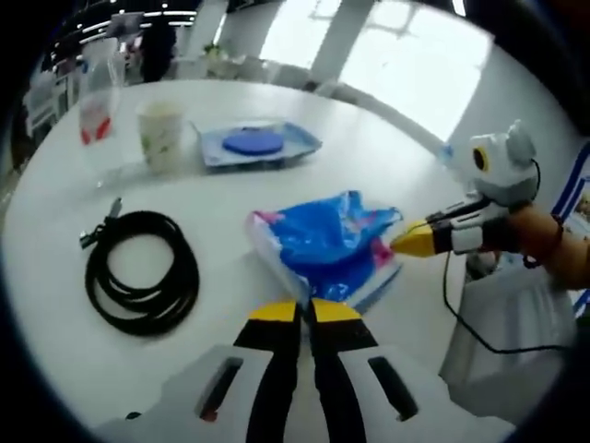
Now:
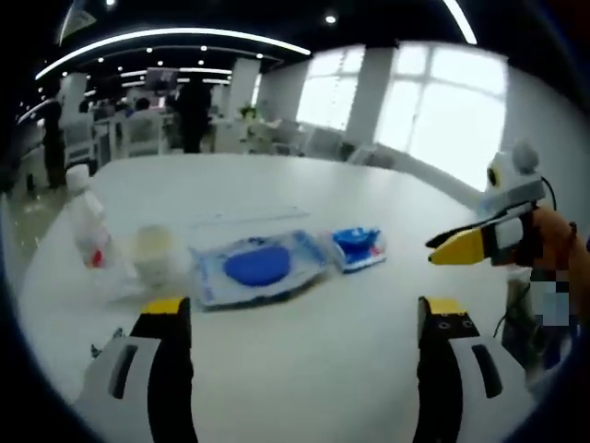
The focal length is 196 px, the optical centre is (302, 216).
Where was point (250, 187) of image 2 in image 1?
[229, 100]
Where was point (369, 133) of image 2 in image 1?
[335, 73]
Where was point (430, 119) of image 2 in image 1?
[399, 68]
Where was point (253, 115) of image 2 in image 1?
[217, 52]
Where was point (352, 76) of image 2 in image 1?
[325, 19]
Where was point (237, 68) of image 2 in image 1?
[202, 9]
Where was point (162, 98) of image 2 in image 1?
[124, 43]
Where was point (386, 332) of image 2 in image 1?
[371, 202]
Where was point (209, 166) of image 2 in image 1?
[185, 87]
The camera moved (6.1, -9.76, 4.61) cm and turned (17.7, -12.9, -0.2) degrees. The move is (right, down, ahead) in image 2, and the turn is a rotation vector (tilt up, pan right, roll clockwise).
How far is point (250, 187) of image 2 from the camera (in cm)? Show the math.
Same point in image 1: (229, 100)
Lens distortion: too large to triangulate
Estimated depth ~ 56.9 cm
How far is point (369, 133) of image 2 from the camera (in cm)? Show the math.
Same point in image 1: (335, 73)
Lens distortion: too large to triangulate
Estimated depth ~ 265.1 cm
